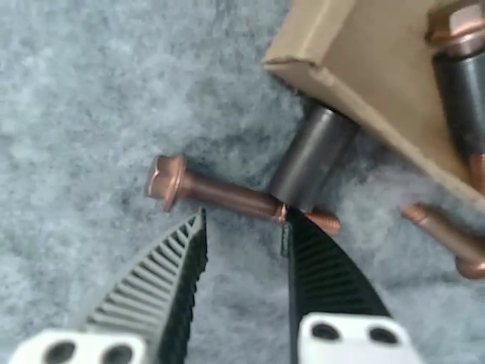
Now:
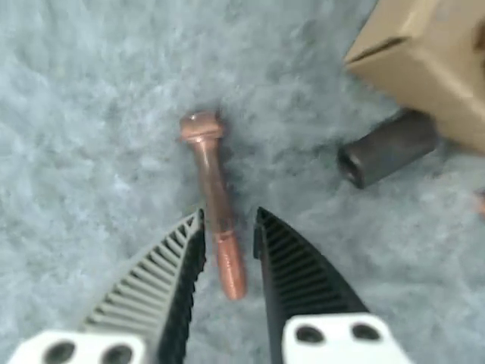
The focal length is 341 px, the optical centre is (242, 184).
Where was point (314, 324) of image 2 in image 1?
on the gripper
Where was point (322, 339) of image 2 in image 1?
on the gripper
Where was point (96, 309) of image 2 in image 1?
on the gripper
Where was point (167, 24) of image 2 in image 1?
out of view
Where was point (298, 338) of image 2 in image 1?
on the gripper
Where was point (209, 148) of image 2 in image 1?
moved
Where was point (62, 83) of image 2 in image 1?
out of view
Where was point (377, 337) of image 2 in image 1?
on the gripper
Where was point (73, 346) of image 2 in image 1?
on the gripper
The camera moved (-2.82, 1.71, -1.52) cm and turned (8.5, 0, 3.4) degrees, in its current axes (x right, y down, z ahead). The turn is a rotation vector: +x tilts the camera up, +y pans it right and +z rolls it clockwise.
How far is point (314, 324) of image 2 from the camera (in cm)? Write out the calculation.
Same point in image 1: it moves with the camera, so can't triangulate
Depth ≈ 7.5 cm
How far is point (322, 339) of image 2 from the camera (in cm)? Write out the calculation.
Same point in image 1: it moves with the camera, so can't triangulate
Depth ≈ 7.4 cm
